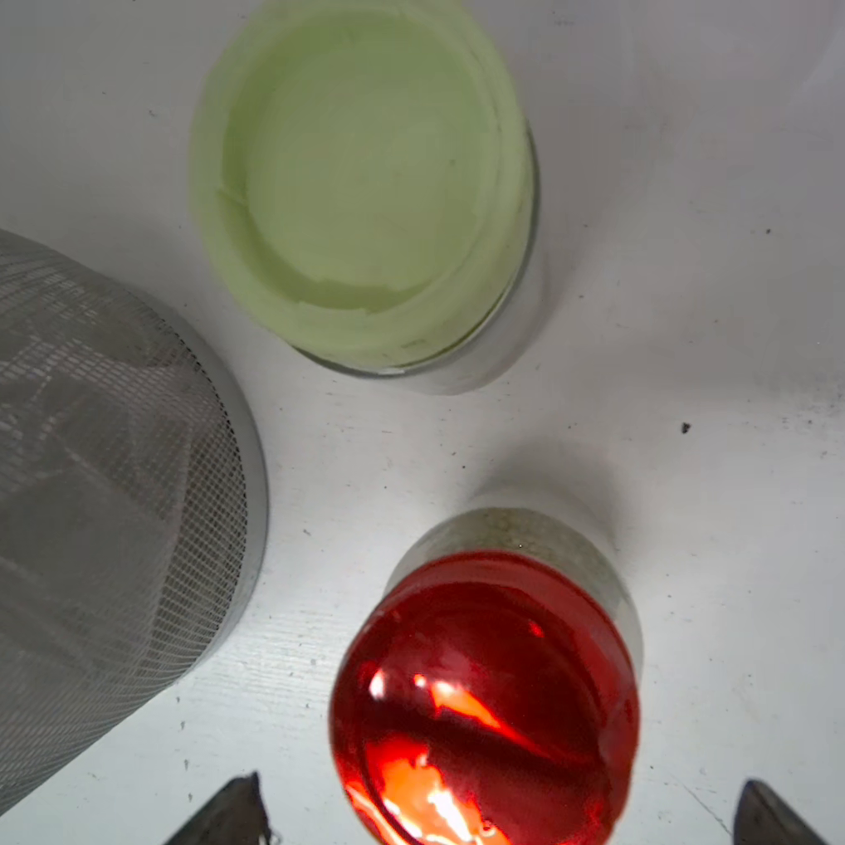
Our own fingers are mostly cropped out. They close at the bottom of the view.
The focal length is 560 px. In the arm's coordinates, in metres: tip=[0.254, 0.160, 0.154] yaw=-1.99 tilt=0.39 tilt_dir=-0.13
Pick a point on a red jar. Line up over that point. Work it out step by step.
Red jar: at (485, 724)
Where the gripper would land: (502, 781)
Gap right in the image ≈ -0.004 m
Gap up in the image ≈ 0.010 m
Image right, in the arm's axes = (cos(yaw), sin(yaw)) = (cos(-1.99), sin(-1.99)) = (-0.407, -0.913)
Image up, in the arm's axes = (-sin(yaw), cos(yaw)) = (0.913, -0.407)
Move = gap right * image right + gap up * image up = -0.004 * (-0.407, -0.913) + 0.010 * (0.913, -0.407) = (0.011, 0.000) m
Goal = tip + move = (0.254, 0.160) + (0.011, 0.000) = (0.265, 0.160) m
Distance to move = sqrt(0.011^2 + 0.000^2) = 0.011 m
Already lined up (within 0.02 m)? 0.011 < 0.02, so yes
